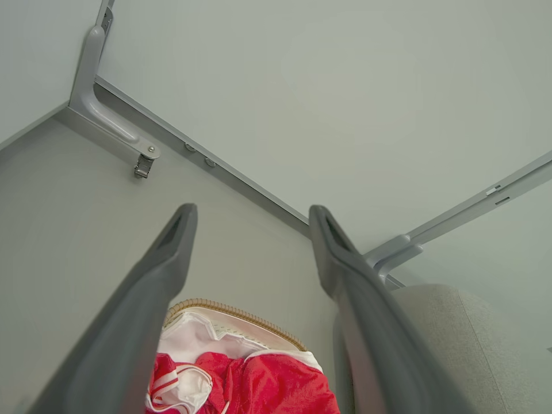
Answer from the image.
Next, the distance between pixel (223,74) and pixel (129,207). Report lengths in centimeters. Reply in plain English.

The vector from pixel (223,74) to pixel (129,207) has a length of 35.7 cm.

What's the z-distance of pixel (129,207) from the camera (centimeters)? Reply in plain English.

The z-distance from the camera to pixel (129,207) is 57.6 cm.

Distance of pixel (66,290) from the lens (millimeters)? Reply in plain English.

From the viewpoint of this photo, pixel (66,290) is 423 mm away.

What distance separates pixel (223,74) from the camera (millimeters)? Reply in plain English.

The range from the camera to pixel (223,74) is 595 mm.

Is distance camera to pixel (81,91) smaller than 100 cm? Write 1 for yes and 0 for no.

1

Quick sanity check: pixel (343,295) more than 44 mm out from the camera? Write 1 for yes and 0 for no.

1

